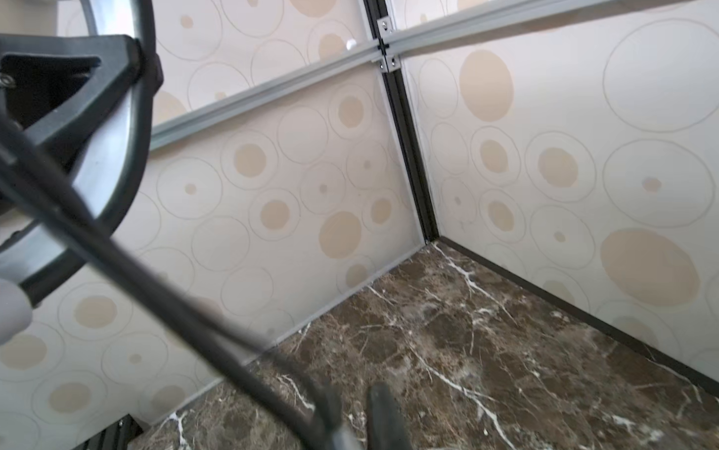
How far away from the viewer does the surface at column 361, row 250 sit? -> 78.8cm.
Camera-to-surface at column 141, row 325 range? -> 61.1cm.
How much farther into the scene does the surface at column 364, row 142 lie than the surface at column 231, row 439? -> 17.8cm.
How far does the camera sit from the surface at column 457, row 279? -> 66.0cm.
Please report the distance between the lens and the surface at column 248, row 204. -> 63.7cm.
Please report the distance between the lens and the surface at column 284, row 224. -> 68.2cm.
how far between the surface at column 361, row 250 and the surface at column 231, row 439 -> 41.9cm.
